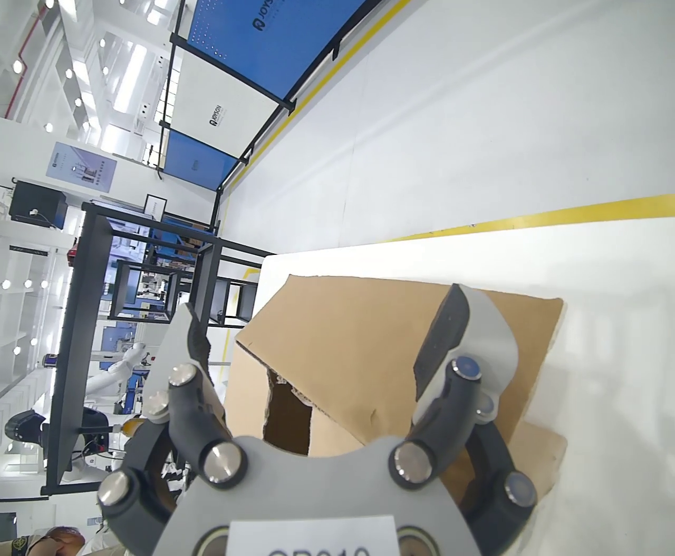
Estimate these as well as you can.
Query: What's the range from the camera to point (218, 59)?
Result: 2.10m
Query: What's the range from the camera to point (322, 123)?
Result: 2.05m
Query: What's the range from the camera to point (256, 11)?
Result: 1.67m
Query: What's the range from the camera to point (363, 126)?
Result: 1.61m
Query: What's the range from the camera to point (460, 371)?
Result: 0.07m
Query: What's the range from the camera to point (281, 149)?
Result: 2.70m
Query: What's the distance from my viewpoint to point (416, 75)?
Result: 1.30m
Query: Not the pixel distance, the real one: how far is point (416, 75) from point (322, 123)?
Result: 0.94m
